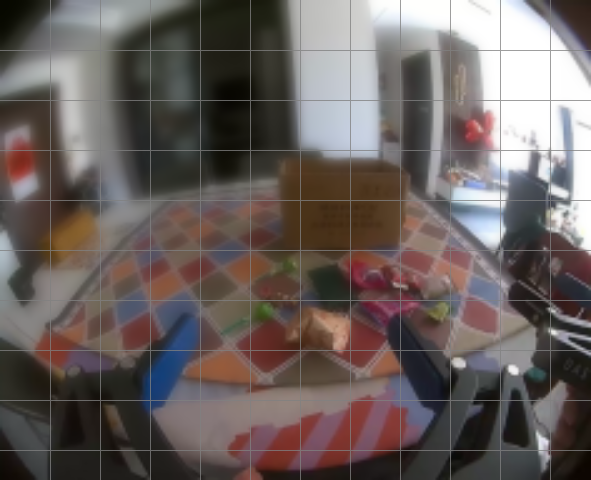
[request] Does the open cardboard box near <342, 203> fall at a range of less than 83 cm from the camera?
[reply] Yep
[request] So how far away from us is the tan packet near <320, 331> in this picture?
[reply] 23.9 cm
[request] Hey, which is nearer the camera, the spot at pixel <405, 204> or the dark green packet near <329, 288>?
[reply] The dark green packet near <329, 288>
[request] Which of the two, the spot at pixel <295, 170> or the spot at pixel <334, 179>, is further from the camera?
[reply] The spot at pixel <295, 170>
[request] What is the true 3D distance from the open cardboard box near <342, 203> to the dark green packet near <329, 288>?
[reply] 14.9 cm
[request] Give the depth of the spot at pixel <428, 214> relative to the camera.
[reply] 55.5 cm
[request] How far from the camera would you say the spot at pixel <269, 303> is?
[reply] 32.6 cm
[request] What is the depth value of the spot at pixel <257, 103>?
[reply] 153.7 cm
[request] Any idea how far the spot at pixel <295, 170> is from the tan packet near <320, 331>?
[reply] 36.4 cm
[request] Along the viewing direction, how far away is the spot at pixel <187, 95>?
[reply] 135.6 cm
